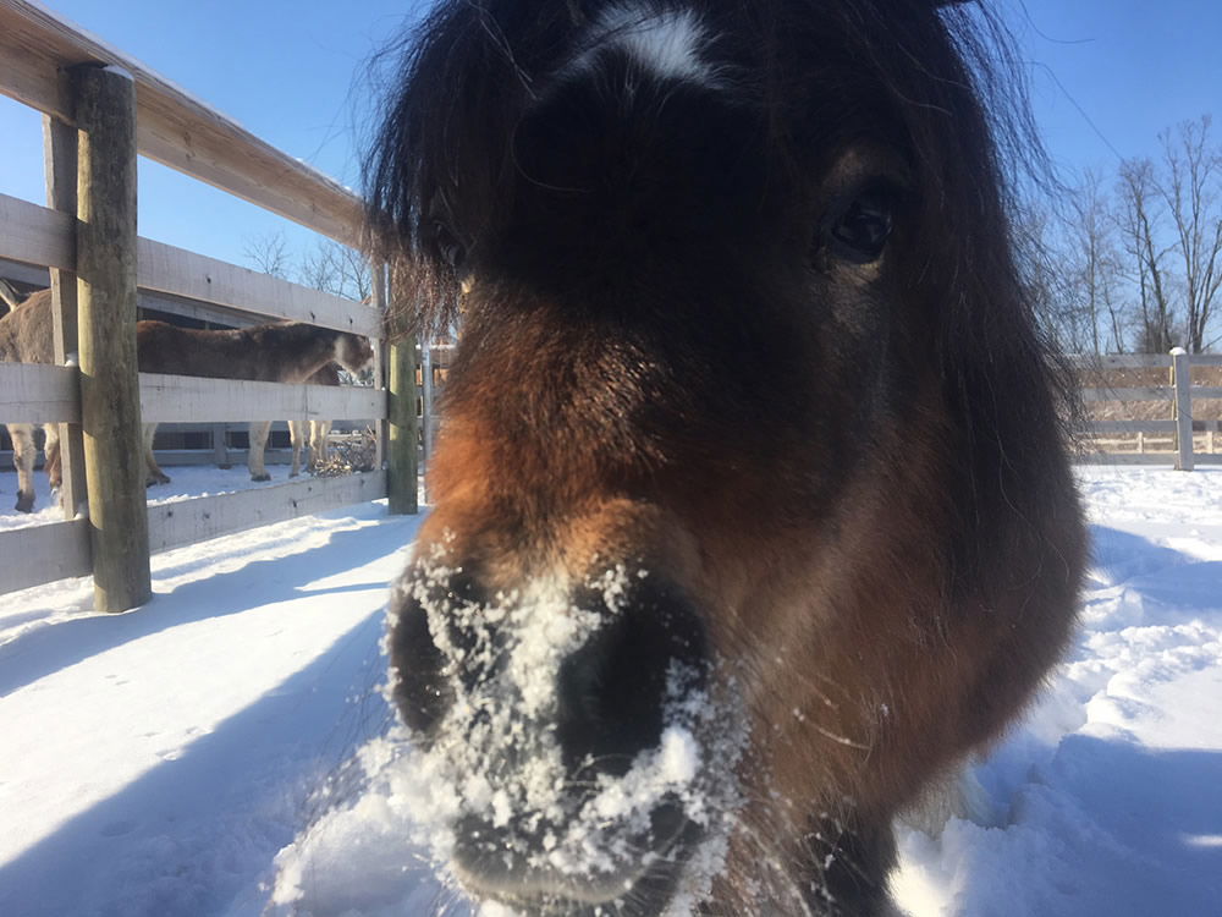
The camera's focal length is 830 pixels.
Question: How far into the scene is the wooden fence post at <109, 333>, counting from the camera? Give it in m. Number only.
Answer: 1.91

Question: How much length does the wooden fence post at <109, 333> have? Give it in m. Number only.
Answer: 1.25

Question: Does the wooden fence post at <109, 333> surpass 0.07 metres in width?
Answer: Yes.

